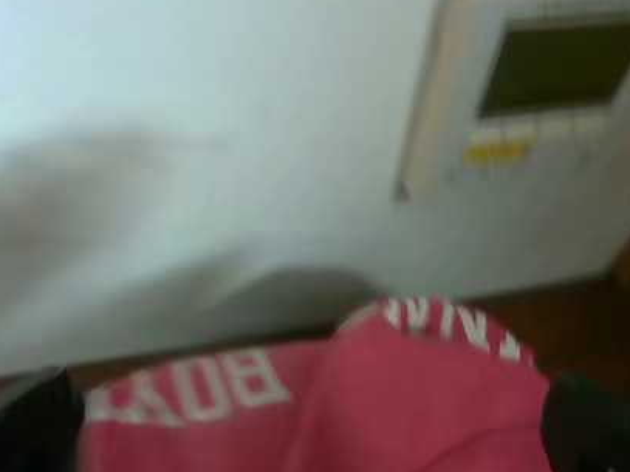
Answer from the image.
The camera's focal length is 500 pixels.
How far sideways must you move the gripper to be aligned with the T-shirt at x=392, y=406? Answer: right 0.035m
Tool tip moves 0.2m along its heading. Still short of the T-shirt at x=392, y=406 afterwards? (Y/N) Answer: N
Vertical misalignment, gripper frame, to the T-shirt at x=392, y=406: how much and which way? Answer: down 0.096m
